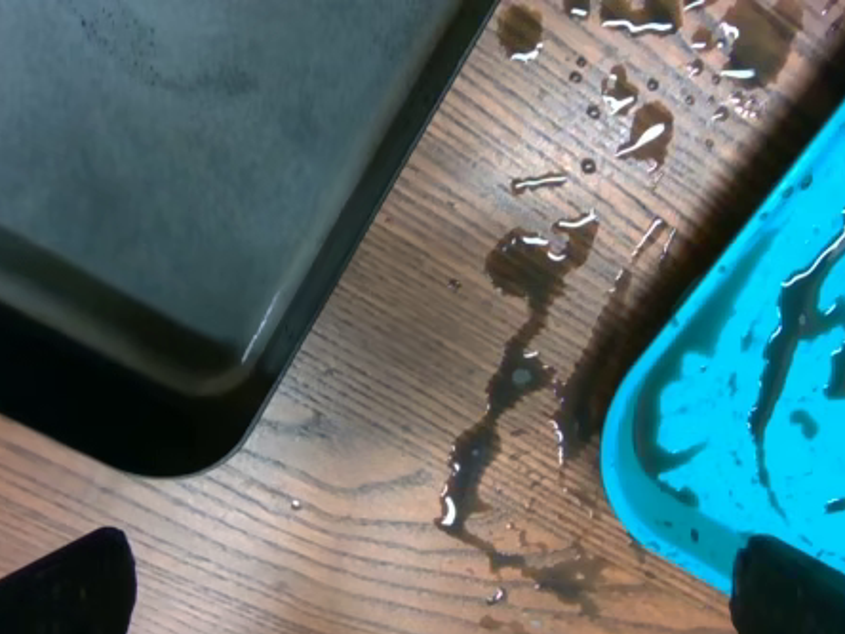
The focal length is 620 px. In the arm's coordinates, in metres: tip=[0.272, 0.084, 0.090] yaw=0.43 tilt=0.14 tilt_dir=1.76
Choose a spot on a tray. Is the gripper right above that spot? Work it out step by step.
Tray: at (113, 162)
Going straight down, the gripper lands at: (420, 353)
Offset right in the picture: about -0.081 m
Offset up in the picture: about 0.056 m
Picture right, in the arm's axes = (cos(yaw), sin(yaw)) = (cos(0.43), sin(0.43)) = (0.909, 0.417)
Picture up, in the arm's axes = (-sin(yaw), cos(yaw)) = (-0.417, 0.909)
Move = offset right * picture right + offset up * picture up = -0.081 * (0.909, 0.417) + 0.056 * (-0.417, 0.909) = (-0.097, 0.017) m
New position = tip + move = (0.272, 0.084) + (-0.097, 0.017) = (0.175, 0.101) m
Length of the move = sqrt((-0.097)^2 + 0.017^2) = 0.098 m
Lined up (within 0.02 m)? 0.098 >= 0.02, so no
